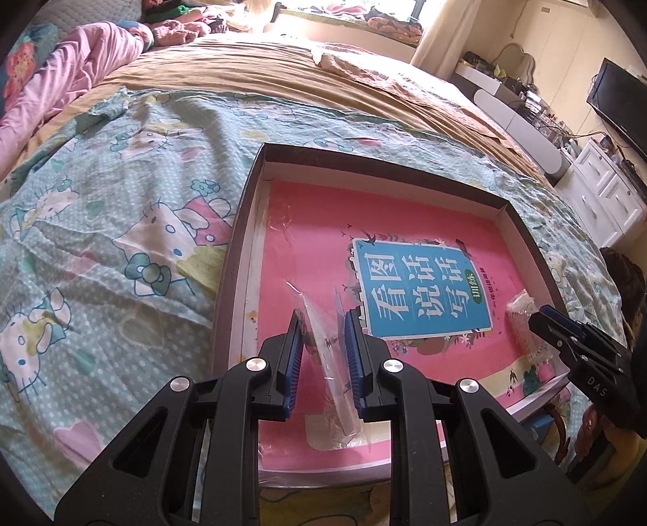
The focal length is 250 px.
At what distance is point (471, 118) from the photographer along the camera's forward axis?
24.62 inches

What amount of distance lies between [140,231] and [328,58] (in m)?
0.67

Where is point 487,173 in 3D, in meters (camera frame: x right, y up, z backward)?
(0.294, 0.158, -0.358)

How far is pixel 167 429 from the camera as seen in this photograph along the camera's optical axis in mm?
43

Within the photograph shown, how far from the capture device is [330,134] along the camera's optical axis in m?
0.31

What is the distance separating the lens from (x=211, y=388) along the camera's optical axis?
71 millimetres

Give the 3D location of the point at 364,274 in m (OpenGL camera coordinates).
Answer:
(0.029, -0.008, -0.177)

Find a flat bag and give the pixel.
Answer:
(327, 365)

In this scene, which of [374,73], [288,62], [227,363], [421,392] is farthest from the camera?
[374,73]

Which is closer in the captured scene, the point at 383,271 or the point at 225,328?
the point at 225,328

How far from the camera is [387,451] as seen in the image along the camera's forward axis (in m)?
0.11

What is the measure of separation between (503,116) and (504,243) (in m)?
1.89

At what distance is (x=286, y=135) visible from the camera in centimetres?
28.2

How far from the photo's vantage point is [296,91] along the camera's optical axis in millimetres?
388

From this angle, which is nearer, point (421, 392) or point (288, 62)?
point (421, 392)

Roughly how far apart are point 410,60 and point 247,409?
2.90 m

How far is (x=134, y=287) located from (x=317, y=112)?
13.73 inches

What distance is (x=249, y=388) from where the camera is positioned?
0.07 metres
